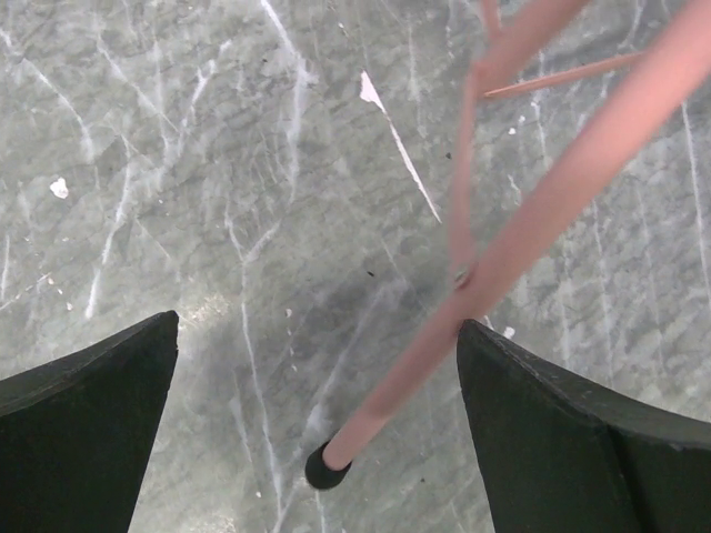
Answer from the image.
the point at <462, 333> depth (from camera) ... 144 mm
the point at <310, 422> depth (from camera) ... 255 mm
the point at <261, 42> depth (from camera) ... 271 mm
the point at <64, 278> depth (from camera) ... 238 mm
the point at <176, 420> depth (from camera) ... 241 mm
the point at <359, 282> depth (from camera) ... 268 mm
